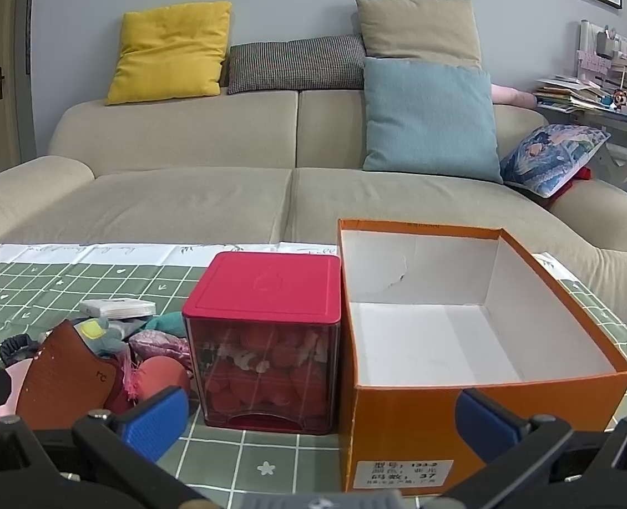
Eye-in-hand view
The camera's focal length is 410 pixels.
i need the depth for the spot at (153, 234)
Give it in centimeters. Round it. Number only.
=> 77
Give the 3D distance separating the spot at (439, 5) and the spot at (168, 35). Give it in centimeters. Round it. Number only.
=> 99
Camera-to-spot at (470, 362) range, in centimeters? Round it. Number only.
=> 42
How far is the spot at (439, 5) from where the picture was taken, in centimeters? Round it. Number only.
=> 128
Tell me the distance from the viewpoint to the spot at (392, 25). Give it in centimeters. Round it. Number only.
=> 130
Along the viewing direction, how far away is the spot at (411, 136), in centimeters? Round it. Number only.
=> 118
